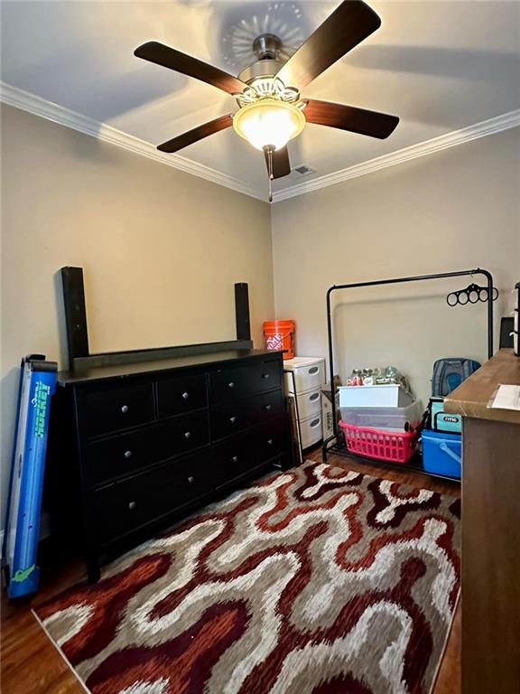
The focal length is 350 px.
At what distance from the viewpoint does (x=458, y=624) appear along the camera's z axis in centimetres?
129

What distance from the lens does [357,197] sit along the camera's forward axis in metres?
3.03

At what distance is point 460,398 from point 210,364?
4.64 feet

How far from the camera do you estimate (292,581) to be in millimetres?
1542

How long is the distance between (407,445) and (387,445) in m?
0.14

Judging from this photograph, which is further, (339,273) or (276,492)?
(339,273)

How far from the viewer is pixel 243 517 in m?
2.05

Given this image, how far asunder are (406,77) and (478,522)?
2.12 meters

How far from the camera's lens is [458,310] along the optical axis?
8.63 feet

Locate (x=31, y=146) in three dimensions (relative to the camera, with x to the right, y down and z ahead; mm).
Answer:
(-1267, -1107, 1924)

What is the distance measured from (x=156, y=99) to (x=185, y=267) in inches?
43.6

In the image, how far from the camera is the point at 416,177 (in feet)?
8.99

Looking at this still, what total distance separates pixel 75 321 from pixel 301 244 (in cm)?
219

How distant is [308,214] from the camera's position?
3338mm

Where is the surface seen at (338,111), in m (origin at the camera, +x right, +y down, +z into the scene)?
(0.36, -1.09, 1.60)

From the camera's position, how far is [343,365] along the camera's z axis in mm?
3246

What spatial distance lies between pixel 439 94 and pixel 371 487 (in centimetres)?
246

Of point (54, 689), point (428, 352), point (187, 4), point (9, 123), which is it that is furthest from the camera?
point (428, 352)

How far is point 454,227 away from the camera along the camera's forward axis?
2617 millimetres

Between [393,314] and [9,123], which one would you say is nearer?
[9,123]

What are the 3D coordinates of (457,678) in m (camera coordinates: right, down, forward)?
(0.62, 1.05, 1.10)

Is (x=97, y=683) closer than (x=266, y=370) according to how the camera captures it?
Yes

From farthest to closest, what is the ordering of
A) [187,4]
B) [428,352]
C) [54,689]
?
1. [428,352]
2. [187,4]
3. [54,689]
